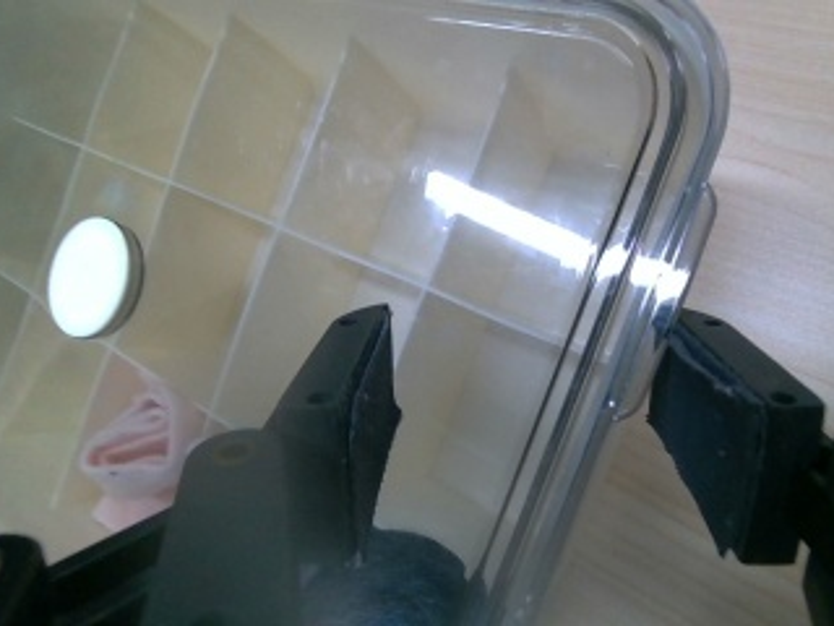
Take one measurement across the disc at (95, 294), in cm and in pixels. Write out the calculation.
Actual size ≈ 3.5 cm
Edges: (95, 217), (95, 337)
Size in pixels = 337 - 217 = 120 px
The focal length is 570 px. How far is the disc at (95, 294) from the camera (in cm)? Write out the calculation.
Distance from the camera = focal length × actual size / size in pixels = 570 × 3.5 / 120 = 16.6 cm
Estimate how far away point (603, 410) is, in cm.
10.3
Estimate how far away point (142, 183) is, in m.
0.21
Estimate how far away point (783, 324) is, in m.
0.16
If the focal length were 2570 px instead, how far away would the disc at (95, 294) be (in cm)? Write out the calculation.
Distance from the camera = focal length × actual size / size in pixels = 2570 × 3.5 / 120 = 75.0 cm
